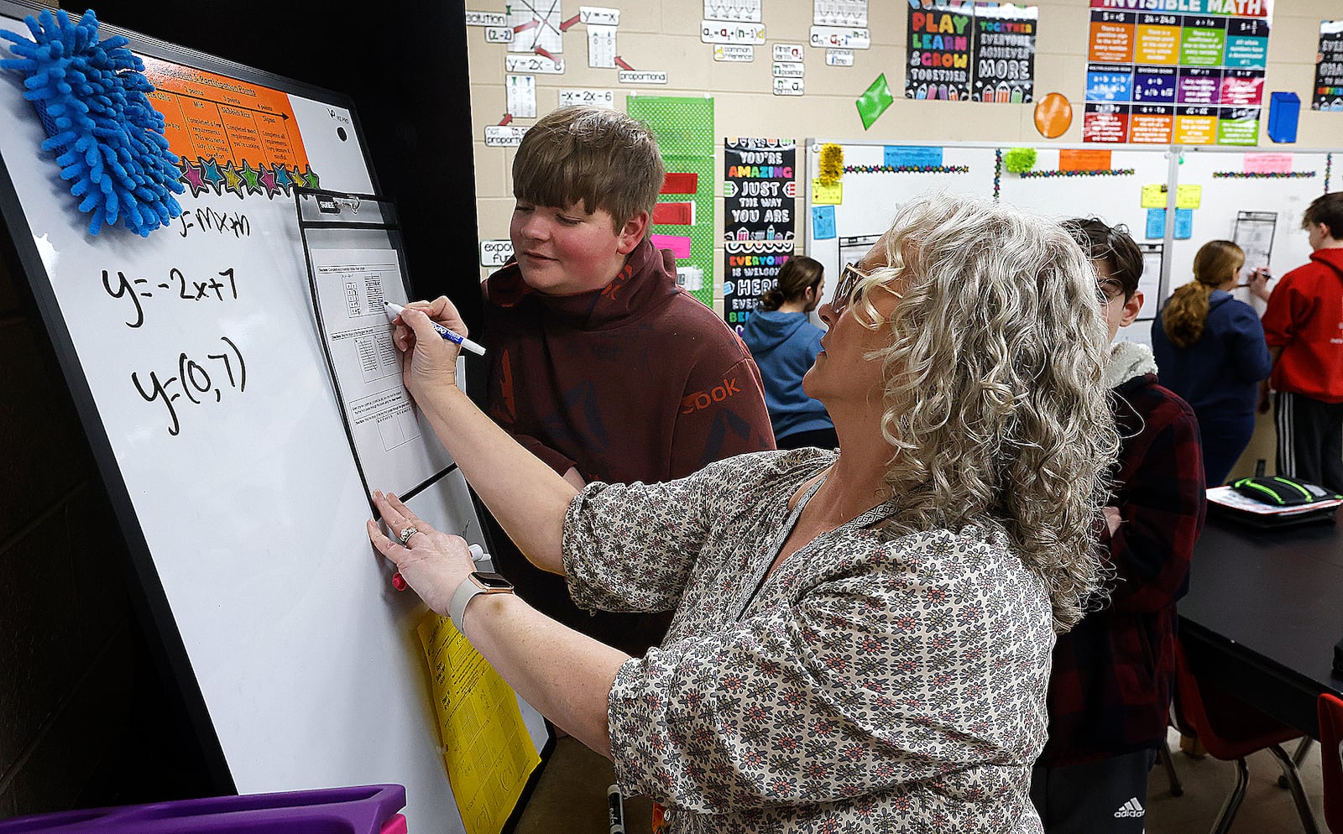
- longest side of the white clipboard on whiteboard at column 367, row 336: 0.4 m
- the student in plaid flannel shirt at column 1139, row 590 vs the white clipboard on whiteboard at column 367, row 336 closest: the white clipboard on whiteboard
